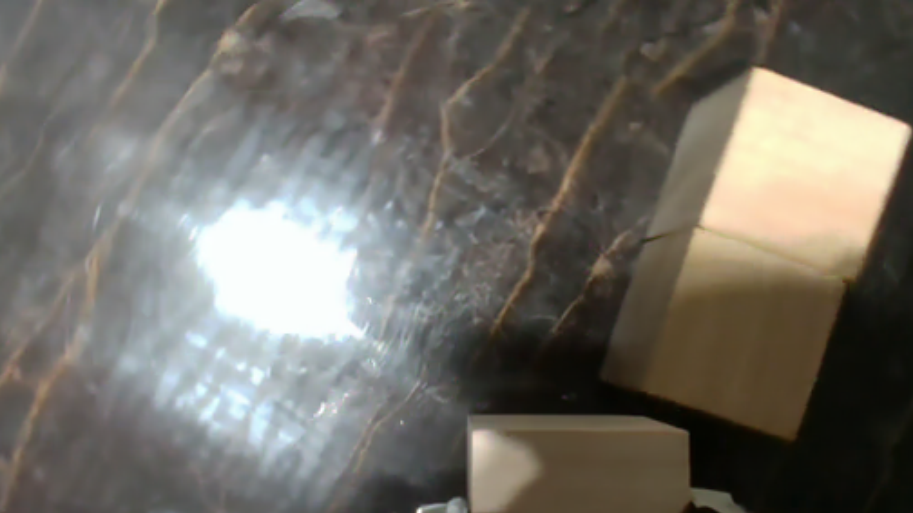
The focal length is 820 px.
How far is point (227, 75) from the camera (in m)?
0.275
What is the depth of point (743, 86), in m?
0.242
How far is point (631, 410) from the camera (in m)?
0.286
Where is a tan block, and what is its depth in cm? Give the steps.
Pixel: (730, 309)
Endpoints: (627, 296), (820, 360)
Apparent span = √((820 − 627)² + (360 − 296)²) = 203 px
Actual span ≈ 6.1 cm
Distance = focal length × actual span / apparent span = 820 × 6.1 / 203 = 24.6 cm
